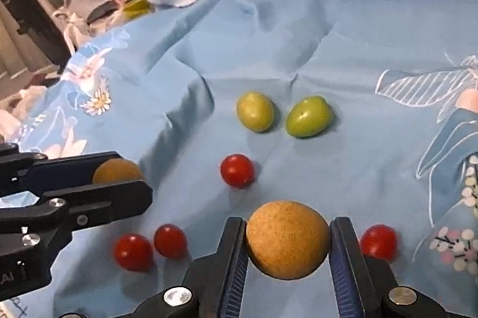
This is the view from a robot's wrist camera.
Query: What's the grasp width for the green fruit near column 312, row 114? [m] No need to be exact.
Result: 0.04 meters or so.
Query: Can you tell me which is farther away, the red tomato near column 134, row 250 or the green fruit near column 312, row 114?
Result: The green fruit, it's more distant.
Query: How far from the camera would you say the blue floral cloth near column 387, row 39 is? [m] No need to be exact.
Result: Its depth is about 0.43 meters.
